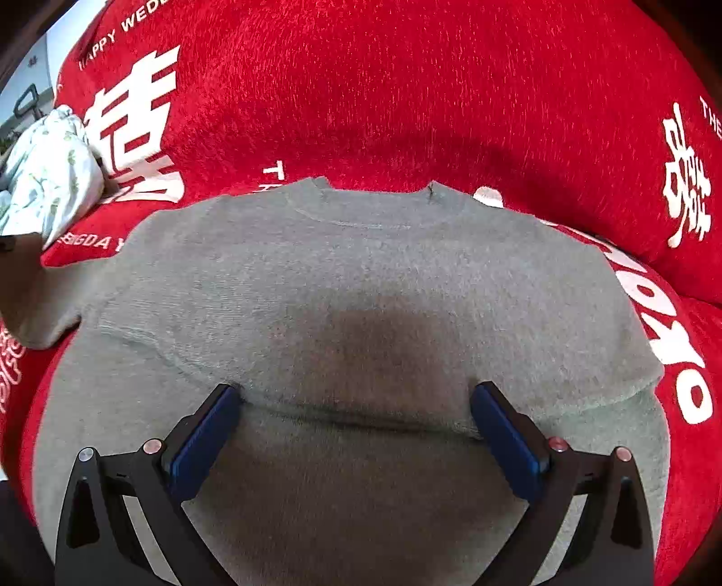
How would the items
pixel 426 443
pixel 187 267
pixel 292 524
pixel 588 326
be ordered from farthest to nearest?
pixel 187 267
pixel 588 326
pixel 426 443
pixel 292 524

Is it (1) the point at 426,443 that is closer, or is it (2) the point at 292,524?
(2) the point at 292,524

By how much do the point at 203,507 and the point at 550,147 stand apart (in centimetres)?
35.1

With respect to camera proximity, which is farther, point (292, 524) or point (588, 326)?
point (588, 326)

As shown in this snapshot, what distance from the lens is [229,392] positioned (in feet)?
0.33

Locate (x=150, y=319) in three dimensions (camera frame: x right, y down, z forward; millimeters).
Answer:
(-131, 7, 144)

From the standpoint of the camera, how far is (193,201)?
345 mm

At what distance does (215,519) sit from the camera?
0.08m

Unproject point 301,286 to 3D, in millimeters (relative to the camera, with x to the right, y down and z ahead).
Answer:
(-31, -13, 160)

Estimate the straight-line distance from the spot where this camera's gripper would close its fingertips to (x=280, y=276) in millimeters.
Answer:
82

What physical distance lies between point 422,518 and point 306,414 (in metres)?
0.06

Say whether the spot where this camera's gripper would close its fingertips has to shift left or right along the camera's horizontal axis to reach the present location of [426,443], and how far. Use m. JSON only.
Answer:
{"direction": "right", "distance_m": 0.028}

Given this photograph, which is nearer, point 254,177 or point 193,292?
point 193,292

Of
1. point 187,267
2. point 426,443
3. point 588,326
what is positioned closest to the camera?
point 426,443

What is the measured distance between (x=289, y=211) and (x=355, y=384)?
170 millimetres

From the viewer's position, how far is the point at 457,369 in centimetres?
12.1

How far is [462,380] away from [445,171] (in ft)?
0.73

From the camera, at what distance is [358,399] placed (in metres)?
0.11

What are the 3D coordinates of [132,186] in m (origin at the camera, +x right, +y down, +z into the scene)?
(-0.436, -0.239, 0.378)

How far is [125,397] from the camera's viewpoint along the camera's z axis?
0.11 metres

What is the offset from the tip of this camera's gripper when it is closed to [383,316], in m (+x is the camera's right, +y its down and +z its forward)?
(0.014, -0.032, 0.011)

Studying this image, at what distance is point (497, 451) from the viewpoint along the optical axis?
7.8 centimetres

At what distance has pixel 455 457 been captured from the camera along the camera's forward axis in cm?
9.4

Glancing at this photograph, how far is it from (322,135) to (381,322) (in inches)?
8.73

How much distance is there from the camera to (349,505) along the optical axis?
84 millimetres

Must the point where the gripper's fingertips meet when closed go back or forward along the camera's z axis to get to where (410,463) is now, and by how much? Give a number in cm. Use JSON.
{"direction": "back", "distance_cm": 3.5}

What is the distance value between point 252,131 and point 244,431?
0.996 feet
